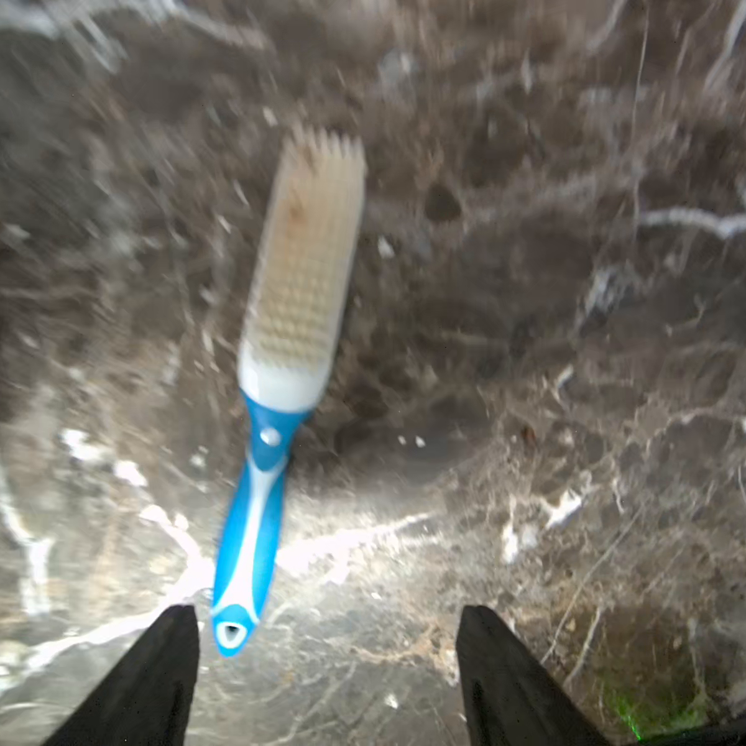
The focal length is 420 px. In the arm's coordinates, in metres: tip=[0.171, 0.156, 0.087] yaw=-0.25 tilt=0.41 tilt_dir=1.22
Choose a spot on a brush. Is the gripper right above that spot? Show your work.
Brush: at (313, 219)
Spot straight below the gripper: (316, 496)
Gap right in the image ≈ -0.001 m
Gap up in the image ≈ 0.108 m
Image right, in the arm's axes = (cos(yaw), sin(yaw)) = (cos(-0.25), sin(-0.25)) = (0.969, -0.247)
Image up, in the arm's axes = (-sin(yaw), cos(yaw)) = (0.247, 0.969)
Move = gap right * image right + gap up * image up = -0.001 * (0.969, -0.247) + 0.108 * (0.247, 0.969) = (0.026, 0.105) m
Target = tip + move = (0.171, 0.156) + (0.026, 0.105) = (0.197, 0.261) m
Length of the move = sqrt(0.026^2 + 0.105^2) = 0.108 m
Lined up (within 0.02 m)? 0.108 >= 0.02, so no
